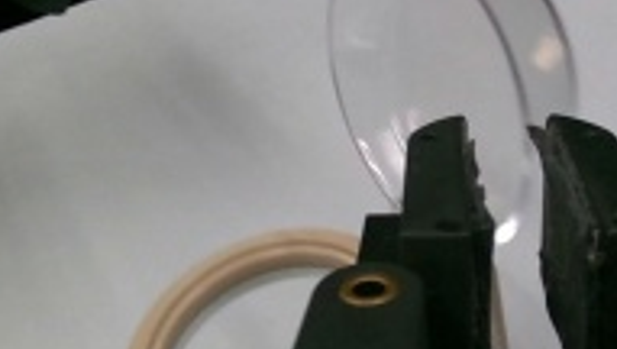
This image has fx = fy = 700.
Q1. the surface at <444, 318> further than 0.099 meters from cam
A1. no

Q2. If I'm looking through this camera, how far away is the surface at <318, 153>?
A2. around 0.375 meters

Q3. How far does the surface at <424, 253> lie from the point of view of this shot?
A3. around 0.074 meters

Q4. Find the real distance, not the image one, between the surface at <424, 253> and the surface at <386, 289>.
A4. around 0.007 meters

